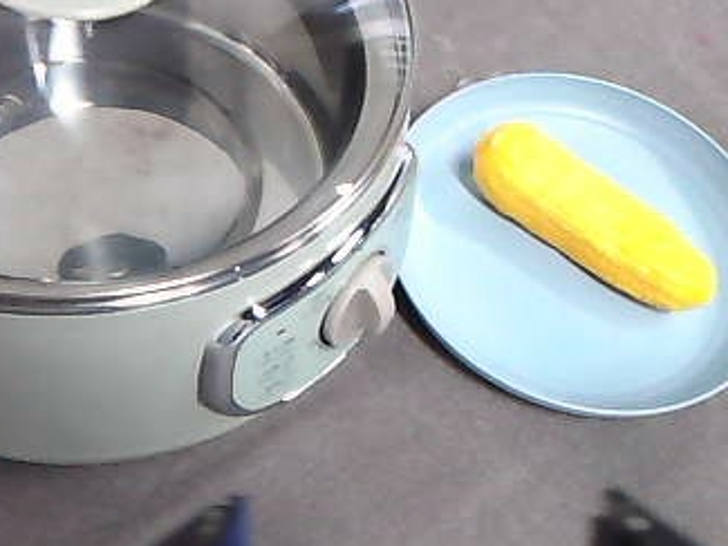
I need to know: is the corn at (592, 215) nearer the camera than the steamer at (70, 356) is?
No
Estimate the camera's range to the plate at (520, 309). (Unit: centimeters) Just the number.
47.9
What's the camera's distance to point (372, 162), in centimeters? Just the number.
36.5
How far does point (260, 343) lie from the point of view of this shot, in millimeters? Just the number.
352
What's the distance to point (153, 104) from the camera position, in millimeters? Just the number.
475
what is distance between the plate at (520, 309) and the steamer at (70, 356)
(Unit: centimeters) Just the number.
22.7
